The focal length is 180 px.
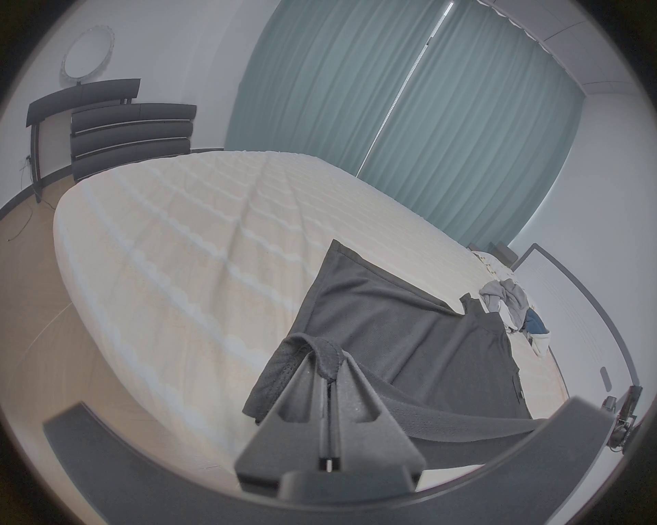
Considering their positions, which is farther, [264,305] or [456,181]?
[456,181]

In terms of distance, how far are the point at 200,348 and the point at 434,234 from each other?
3.743 feet

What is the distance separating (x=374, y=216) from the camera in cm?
62.5

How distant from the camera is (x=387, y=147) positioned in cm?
132.7

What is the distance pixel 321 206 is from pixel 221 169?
301 millimetres

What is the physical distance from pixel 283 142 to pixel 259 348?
195.8cm

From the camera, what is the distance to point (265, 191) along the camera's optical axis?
410 mm

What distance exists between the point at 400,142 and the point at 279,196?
1.419 metres

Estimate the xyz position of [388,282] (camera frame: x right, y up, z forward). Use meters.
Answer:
(0.115, -0.038, 0.324)

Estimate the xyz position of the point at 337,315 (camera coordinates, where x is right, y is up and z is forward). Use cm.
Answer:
(1.2, -6.7, 22.0)

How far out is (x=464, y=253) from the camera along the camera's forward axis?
1.029 meters

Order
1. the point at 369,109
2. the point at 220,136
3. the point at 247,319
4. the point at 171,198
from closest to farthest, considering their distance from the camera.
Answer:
the point at 247,319 → the point at 171,198 → the point at 369,109 → the point at 220,136

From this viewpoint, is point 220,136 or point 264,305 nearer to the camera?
point 264,305

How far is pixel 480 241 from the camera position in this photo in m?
1.458

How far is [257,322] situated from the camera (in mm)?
175

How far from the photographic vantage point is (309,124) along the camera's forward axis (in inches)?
55.39

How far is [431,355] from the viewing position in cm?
22.6

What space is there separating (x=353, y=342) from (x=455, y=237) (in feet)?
6.028

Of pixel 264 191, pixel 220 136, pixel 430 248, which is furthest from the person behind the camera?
pixel 220 136

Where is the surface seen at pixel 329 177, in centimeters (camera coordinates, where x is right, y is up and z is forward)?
(0.6, 42.9, 83.8)

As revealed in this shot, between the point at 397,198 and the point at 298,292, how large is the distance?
158.5 cm

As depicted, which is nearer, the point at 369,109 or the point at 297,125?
the point at 369,109

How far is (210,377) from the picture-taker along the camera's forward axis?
0.115 meters
